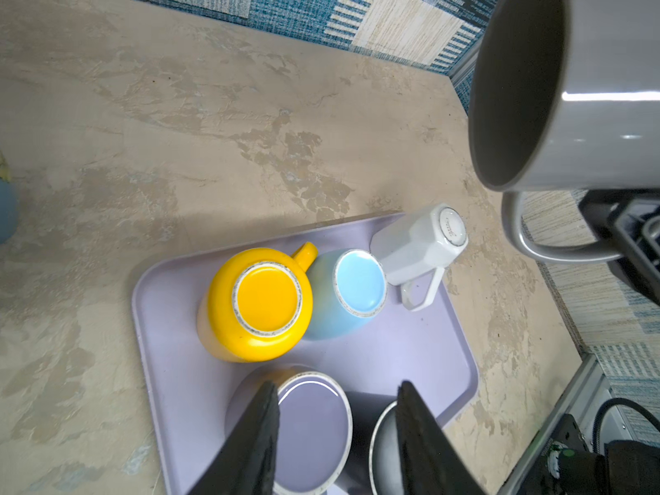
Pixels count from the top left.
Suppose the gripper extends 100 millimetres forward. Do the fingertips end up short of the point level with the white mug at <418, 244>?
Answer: Yes.
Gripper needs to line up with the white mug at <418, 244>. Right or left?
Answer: Right.
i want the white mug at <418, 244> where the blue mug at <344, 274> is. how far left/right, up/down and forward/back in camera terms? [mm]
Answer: 85 millimetres left, then 22 millimetres down, then 82 millimetres back.
